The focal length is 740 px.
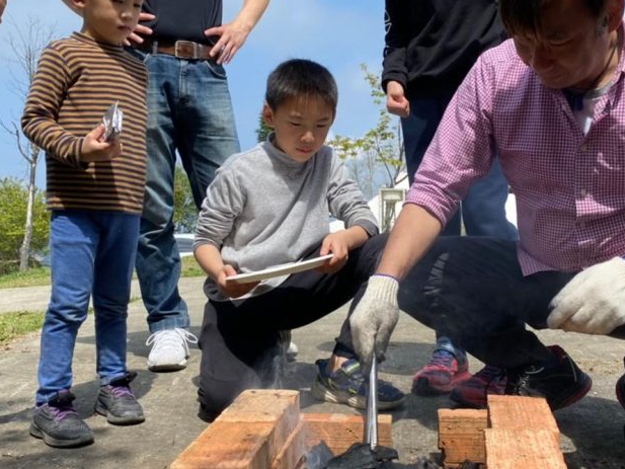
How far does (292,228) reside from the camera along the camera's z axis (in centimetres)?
270

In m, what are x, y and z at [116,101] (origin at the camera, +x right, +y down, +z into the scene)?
(-0.70, -0.47, 2.68)

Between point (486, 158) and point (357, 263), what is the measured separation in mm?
643

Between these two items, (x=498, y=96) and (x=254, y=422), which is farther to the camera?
(x=498, y=96)

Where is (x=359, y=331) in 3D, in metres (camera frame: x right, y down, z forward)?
(0.12, 0.26, 1.98)

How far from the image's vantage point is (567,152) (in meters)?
2.11

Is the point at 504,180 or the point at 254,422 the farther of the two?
the point at 504,180

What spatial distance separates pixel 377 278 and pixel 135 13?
1426mm

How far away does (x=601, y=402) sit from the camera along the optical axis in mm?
2616

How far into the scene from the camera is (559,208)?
217 cm

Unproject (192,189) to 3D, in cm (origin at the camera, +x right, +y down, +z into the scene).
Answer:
(-57, -21, 360)

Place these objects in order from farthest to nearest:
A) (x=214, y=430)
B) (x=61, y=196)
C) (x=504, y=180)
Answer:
(x=504, y=180) → (x=61, y=196) → (x=214, y=430)

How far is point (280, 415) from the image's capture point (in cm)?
175

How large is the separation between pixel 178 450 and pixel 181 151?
1.61m

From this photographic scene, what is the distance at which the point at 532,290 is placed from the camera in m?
2.31

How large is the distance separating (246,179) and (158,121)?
0.76 m

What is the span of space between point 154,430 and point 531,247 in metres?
1.35

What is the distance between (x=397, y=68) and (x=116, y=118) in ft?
4.35

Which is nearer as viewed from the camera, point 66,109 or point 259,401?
point 259,401

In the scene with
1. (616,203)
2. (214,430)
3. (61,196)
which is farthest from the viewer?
(61,196)

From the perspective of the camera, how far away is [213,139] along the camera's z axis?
3368 mm

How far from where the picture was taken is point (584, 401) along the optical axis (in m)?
2.63

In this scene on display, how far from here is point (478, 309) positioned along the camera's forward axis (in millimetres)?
2396
